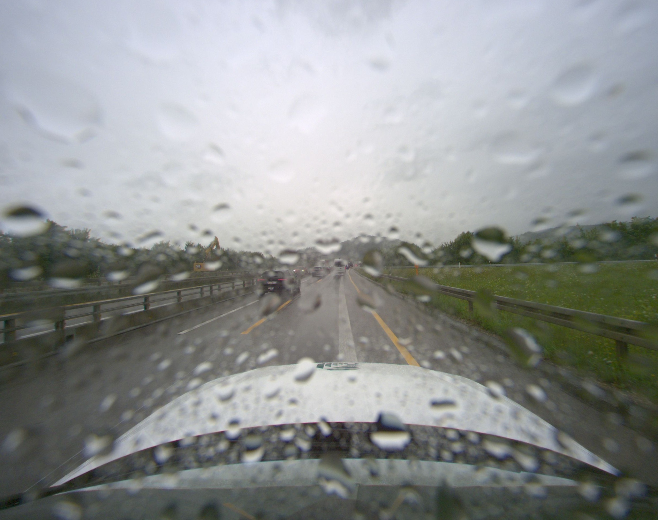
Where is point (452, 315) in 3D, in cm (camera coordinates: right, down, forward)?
(378, 166, 781)

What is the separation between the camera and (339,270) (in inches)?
1549

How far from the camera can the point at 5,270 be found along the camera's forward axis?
29373mm

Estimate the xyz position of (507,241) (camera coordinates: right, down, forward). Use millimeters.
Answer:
(29673, -2980, 42414)

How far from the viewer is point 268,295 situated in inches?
509

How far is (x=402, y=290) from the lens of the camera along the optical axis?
1443cm

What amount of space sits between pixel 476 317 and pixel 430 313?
254 centimetres

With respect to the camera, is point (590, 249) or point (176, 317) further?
point (590, 249)

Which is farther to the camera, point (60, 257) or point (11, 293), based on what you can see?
point (60, 257)

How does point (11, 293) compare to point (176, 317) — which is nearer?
point (176, 317)

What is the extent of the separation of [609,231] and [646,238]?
3.14m

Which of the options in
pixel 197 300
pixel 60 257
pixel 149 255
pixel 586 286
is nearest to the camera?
pixel 197 300

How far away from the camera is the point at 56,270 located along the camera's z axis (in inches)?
1400

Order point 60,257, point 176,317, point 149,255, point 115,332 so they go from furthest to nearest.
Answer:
1. point 149,255
2. point 60,257
3. point 176,317
4. point 115,332

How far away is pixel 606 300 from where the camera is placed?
8705 millimetres

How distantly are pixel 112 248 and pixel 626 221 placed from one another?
252 feet

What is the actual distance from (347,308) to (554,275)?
14.6 m

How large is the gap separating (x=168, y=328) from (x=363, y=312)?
6094mm

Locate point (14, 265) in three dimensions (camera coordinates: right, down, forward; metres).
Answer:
(-36.09, 0.63, 30.62)

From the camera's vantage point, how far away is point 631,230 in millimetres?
29990

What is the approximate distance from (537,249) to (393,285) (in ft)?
114

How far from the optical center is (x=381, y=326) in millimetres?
6440

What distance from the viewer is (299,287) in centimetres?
1323
